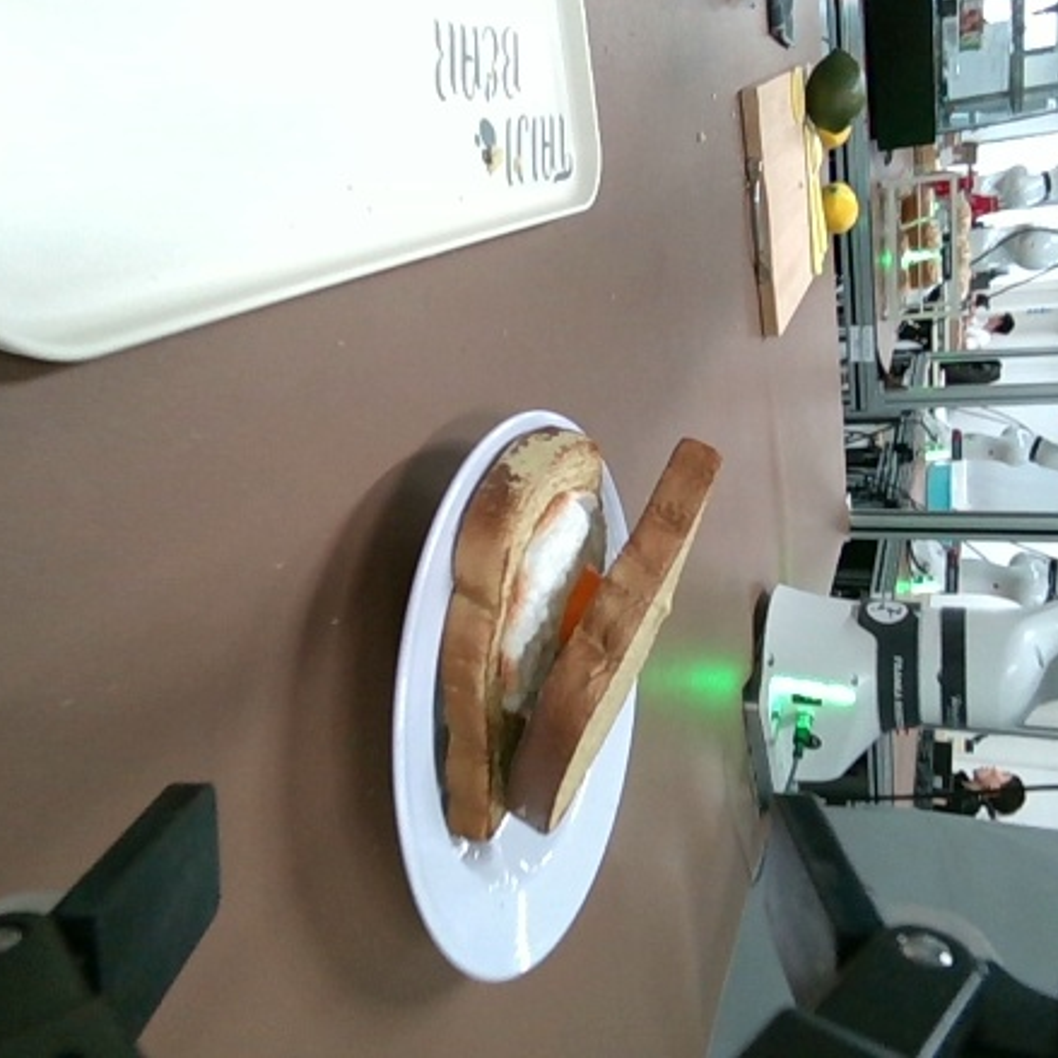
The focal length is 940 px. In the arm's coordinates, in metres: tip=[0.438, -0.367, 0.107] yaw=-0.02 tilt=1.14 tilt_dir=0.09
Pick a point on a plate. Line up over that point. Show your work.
Plate: pixel (502, 900)
Going straight down, the gripper lands at: (56, 773)
Error right in the image ≈ 0.181 m
Error up in the image ≈ -0.098 m
Image right, in the arm's axes = (cos(yaw), sin(yaw)) = (cos(-0.02), sin(-0.02)) = (1.000, -0.020)
Image up, in the arm's axes = (-sin(yaw), cos(yaw)) = (0.020, 1.000)
Move = error right × image right + error up × image up = 0.181 × (1.000, -0.020) + (-0.098) × (0.020, 1.000) = (0.179, -0.102) m
Goal = tip + move = (0.438, -0.367) + (0.179, -0.102) = (0.617, -0.469) m
Length of the move = √(0.179² + (-0.102)²) = 0.206 m
Lined up before the move (within 0.02 m)? 0.206 ≥ 0.02, so no
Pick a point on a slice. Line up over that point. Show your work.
Slice: pixel (598, 666)
Going straight down, the gripper lands at: (56, 773)
Error right in the image ≈ 0.149 m
Error up in the image ≈ 0.004 m
Image right, in the arm's axes = (cos(yaw), sin(yaw)) = (cos(-0.02), sin(-0.02)) = (1.000, -0.020)
Image up, in the arm's axes = (-sin(yaw), cos(yaw)) = (0.020, 1.000)
Move = error right × image right + error up × image up = 0.149 × (1.000, -0.020) + 0.004 × (0.020, 1.000) = (0.149, 0.001) m
Goal = tip + move = (0.438, -0.367) + (0.149, 0.001) = (0.587, -0.366) m
Length of the move = √(0.149² + 0.001²) = 0.149 m
Lined up before the move (within 0.02 m)? 0.149 ≥ 0.02, so no
